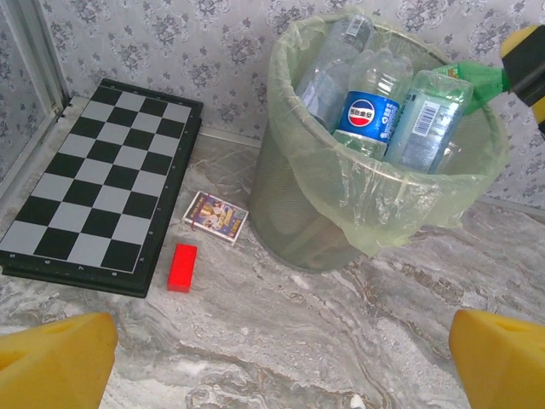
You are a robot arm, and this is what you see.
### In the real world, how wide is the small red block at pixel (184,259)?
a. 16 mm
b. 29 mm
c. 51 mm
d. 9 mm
b.

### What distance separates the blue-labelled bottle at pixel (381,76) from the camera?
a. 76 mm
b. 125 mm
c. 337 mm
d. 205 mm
c.

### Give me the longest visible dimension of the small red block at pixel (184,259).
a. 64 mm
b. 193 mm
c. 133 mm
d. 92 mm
a.

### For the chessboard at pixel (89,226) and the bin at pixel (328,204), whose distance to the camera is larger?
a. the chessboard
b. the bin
a.

